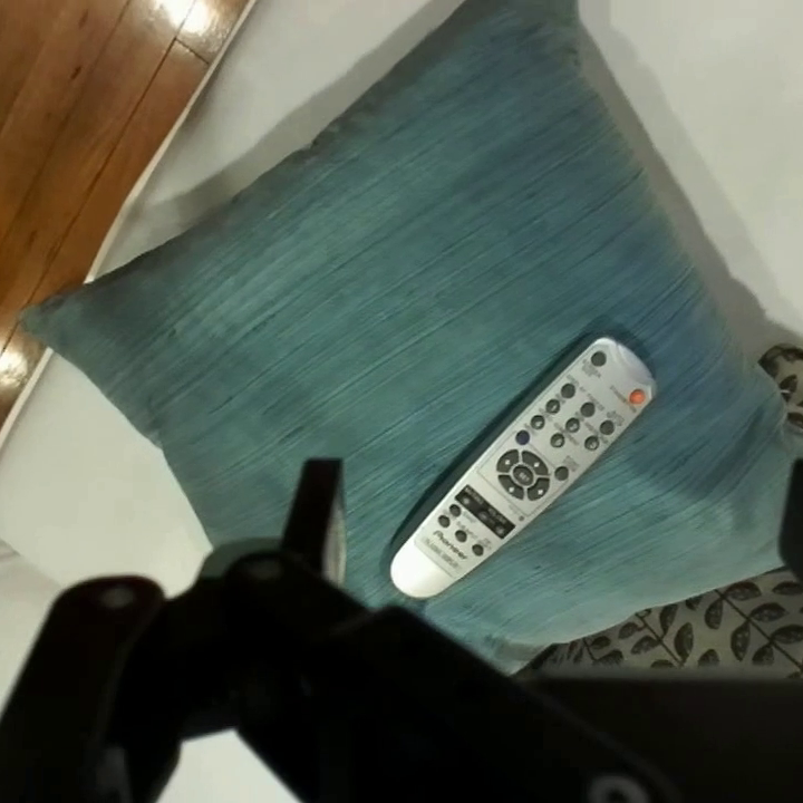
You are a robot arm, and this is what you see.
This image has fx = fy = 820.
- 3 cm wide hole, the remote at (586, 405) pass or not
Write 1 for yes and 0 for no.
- 0
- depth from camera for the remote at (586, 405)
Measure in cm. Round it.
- approximately 41 cm
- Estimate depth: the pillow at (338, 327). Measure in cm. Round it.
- approximately 41 cm
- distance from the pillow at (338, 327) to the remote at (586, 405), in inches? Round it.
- approximately 5 in
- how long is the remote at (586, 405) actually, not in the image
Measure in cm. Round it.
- approximately 17 cm
